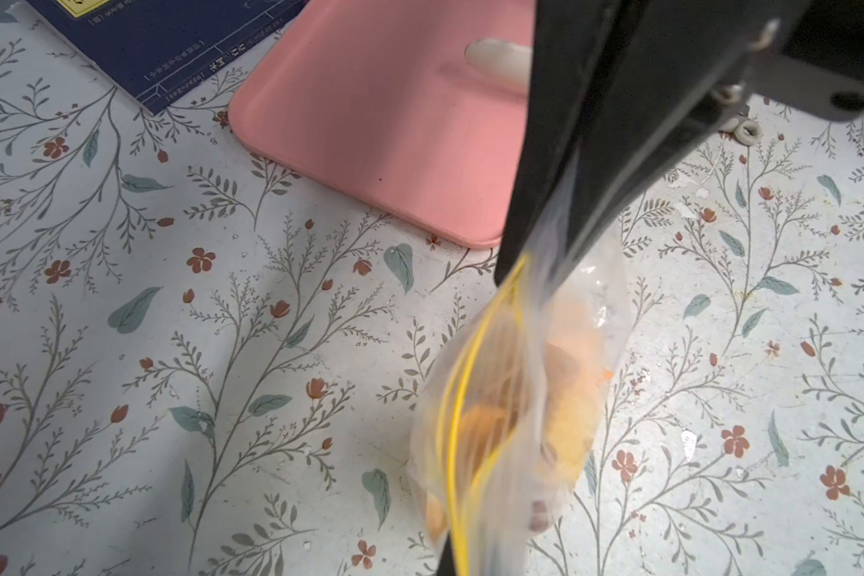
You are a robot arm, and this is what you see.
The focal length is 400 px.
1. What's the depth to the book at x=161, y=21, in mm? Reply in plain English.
Looking through the camera, the book at x=161, y=21 is about 297 mm away.
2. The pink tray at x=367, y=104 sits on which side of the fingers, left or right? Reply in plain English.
For alignment with the pink tray at x=367, y=104, the direction of travel is left.
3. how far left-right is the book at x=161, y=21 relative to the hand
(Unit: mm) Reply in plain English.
With respect to the gripper tips, the lateral displacement of the book at x=161, y=21 is 229 mm left.
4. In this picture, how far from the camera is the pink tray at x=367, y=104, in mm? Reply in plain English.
The distance between the lens and the pink tray at x=367, y=104 is 300 mm.
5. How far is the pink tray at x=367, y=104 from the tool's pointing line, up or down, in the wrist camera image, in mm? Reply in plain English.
Viewed through the wrist-mounted camera, the pink tray at x=367, y=104 is displaced vertically from the gripper's boresight by 86 mm up.
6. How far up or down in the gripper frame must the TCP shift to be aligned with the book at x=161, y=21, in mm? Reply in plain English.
Aligning the fingers with the book at x=161, y=21, as seen in the wrist camera, takes a vertical move of 139 mm up.
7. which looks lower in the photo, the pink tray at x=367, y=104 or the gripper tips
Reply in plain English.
The gripper tips are lower in the photo.
